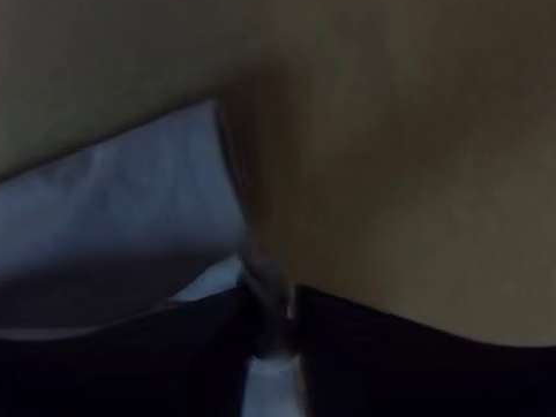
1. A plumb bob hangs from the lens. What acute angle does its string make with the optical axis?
Roughly 4 deg
